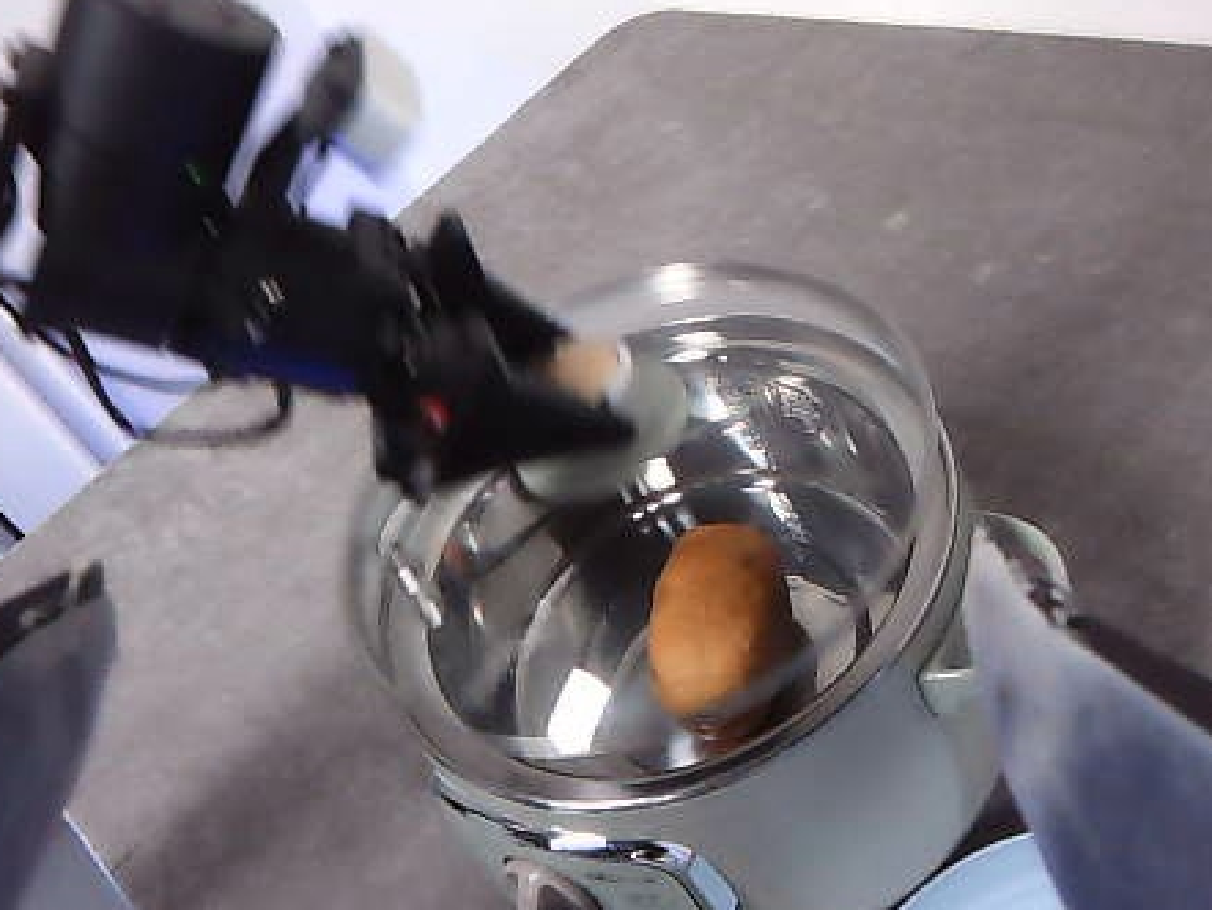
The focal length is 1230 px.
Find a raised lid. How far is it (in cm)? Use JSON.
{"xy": [752, 417], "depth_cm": 55.4}
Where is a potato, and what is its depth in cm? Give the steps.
Pixel: (722, 623)
Edge pixels: (685, 532), (749, 718)
Apparent size = √((749 − 685)² + (718 − 532)²) = 197 px
Actual size ≈ 8.1 cm
Depth = focal length × actual size / apparent size = 1230 × 8.1 / 197 = 50.6 cm
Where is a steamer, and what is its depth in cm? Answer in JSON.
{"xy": [752, 804], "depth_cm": 40.3}
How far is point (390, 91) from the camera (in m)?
0.392
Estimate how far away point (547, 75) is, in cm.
134.5
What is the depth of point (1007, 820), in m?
0.483
